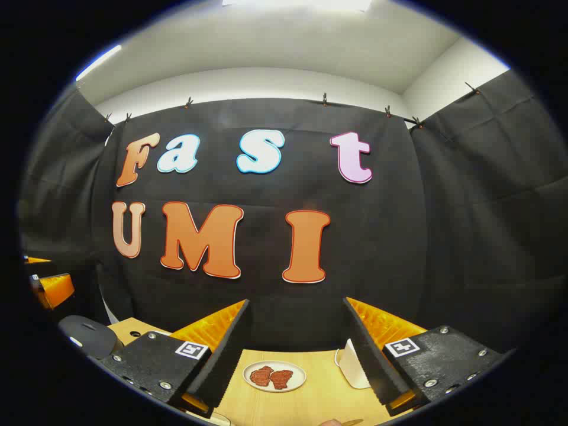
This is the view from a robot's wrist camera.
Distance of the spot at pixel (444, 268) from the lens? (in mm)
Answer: About 537 millimetres.
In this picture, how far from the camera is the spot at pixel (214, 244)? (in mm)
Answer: I'd say 696 millimetres.
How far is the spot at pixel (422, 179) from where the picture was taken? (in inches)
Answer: Close to 30.1 inches.
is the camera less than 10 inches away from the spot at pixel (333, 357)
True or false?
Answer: False
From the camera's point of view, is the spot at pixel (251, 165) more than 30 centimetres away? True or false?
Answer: True
